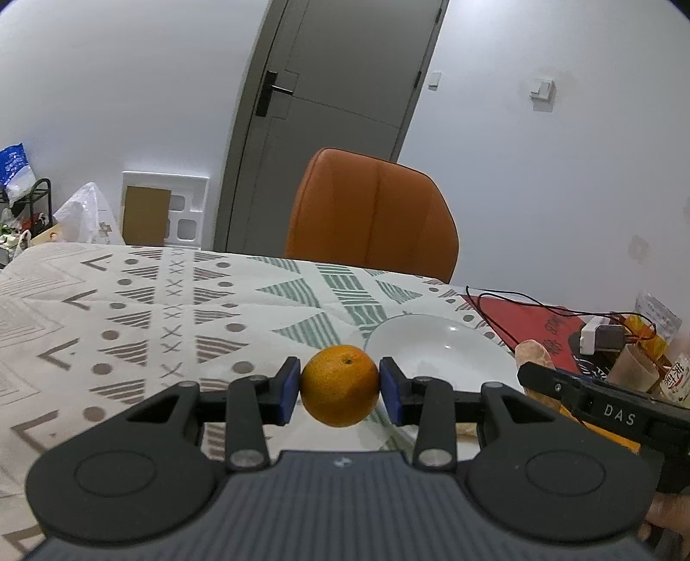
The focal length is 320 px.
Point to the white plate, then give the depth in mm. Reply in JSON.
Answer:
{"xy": [435, 345], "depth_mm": 356}

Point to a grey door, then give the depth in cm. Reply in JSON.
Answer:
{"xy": [337, 107], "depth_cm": 143.5}

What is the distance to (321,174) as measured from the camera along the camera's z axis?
2.130 ft

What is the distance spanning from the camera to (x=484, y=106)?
1071 mm

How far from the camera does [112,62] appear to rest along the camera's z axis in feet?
3.03

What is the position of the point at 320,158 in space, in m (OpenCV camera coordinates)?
(-0.048, -0.283, 0.658)

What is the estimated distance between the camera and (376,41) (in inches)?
50.55

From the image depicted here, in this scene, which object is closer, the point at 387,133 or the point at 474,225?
the point at 474,225

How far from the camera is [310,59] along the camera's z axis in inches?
49.57

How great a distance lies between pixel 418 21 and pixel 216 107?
1.17m

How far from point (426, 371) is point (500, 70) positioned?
4.217 ft

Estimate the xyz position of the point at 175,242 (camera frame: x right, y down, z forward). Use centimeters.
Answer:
(-86.3, -23.7, 149.0)

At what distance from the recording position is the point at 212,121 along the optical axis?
128.6cm

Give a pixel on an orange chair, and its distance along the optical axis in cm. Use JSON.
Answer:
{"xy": [371, 215], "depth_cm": 77.1}

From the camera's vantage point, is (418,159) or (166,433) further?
(418,159)

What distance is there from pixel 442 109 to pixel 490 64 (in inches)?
14.11

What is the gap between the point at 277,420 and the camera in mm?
98

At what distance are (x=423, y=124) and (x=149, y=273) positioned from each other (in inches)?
60.79

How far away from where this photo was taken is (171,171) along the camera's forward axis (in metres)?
1.34

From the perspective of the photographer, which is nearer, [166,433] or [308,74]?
[166,433]

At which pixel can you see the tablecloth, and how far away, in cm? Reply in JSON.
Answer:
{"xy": [129, 310], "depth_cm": 27.6}
